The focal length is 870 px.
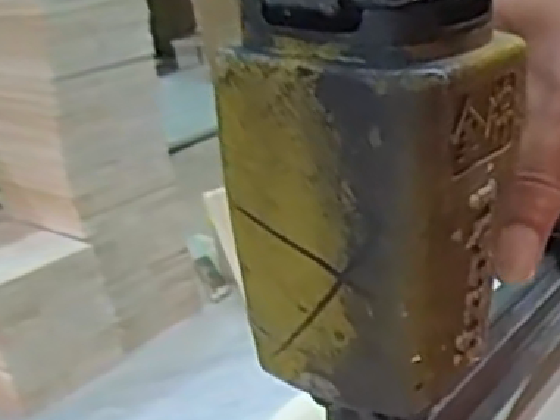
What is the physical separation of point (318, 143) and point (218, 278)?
621 mm

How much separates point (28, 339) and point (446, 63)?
1.636 ft

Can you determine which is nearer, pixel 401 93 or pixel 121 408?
pixel 401 93

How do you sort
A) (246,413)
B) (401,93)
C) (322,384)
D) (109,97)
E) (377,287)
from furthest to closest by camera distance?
1. (109,97)
2. (246,413)
3. (322,384)
4. (377,287)
5. (401,93)

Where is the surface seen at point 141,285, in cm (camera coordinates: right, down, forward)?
(-10.5, 5.8, 68.6)

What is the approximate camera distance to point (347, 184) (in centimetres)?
18.6

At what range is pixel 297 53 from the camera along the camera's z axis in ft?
0.604

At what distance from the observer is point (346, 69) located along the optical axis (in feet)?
0.585

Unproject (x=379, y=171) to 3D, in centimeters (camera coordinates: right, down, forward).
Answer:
(2.1, -0.8, 18.1)

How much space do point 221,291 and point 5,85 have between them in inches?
9.29

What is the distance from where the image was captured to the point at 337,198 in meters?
0.189

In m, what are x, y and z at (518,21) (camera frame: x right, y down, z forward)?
(0.065, -0.052, 0.236)

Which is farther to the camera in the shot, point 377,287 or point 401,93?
point 377,287

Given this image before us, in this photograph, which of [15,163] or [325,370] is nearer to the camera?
[325,370]

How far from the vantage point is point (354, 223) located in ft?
0.619

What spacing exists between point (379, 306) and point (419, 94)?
0.165ft

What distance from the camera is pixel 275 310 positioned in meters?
0.214

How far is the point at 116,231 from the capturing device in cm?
66.8

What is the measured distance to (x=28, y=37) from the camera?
616 mm

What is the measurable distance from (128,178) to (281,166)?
1.610 feet

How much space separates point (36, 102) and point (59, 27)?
2.28 inches

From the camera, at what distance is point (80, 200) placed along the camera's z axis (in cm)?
64.6

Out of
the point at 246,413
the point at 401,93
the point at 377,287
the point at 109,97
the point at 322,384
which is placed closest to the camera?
the point at 401,93
